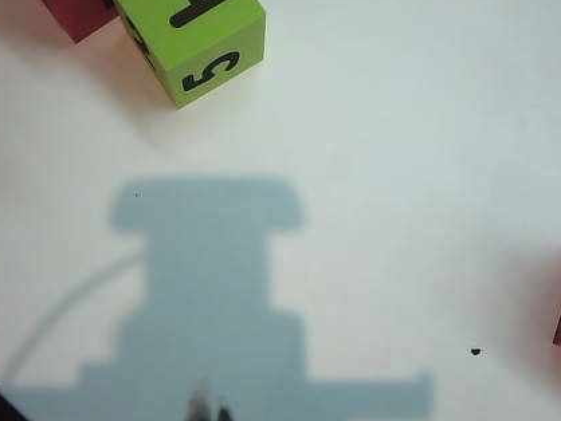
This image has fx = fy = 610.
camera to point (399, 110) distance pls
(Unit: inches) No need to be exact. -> About 12 in.
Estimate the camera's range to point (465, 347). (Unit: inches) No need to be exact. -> About 11 in.
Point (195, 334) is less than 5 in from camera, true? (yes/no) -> No.
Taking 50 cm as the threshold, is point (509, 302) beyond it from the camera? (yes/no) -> No.
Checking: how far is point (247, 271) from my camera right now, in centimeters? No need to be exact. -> About 29 cm.
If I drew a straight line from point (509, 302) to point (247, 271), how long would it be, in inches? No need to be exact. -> About 5 in.
